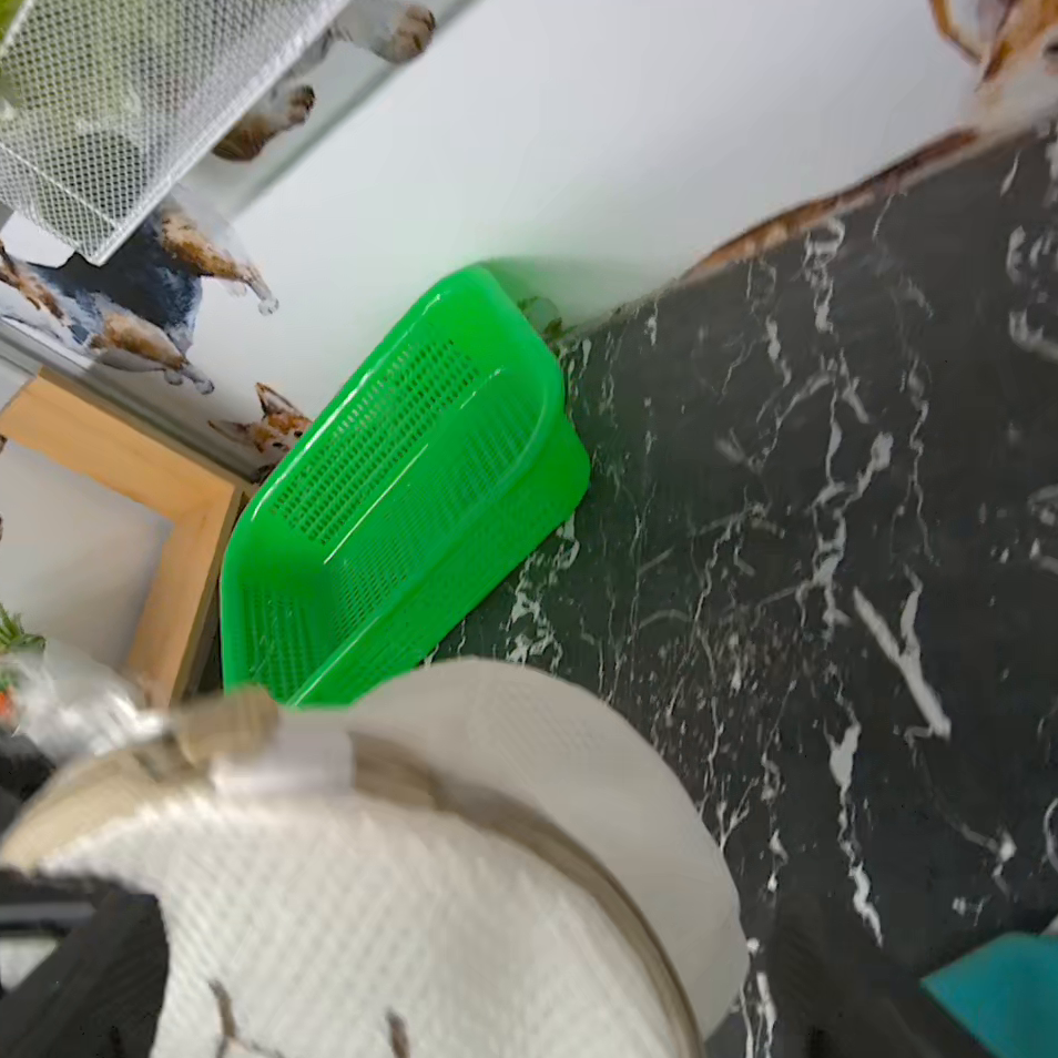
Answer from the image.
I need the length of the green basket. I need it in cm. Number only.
38.2
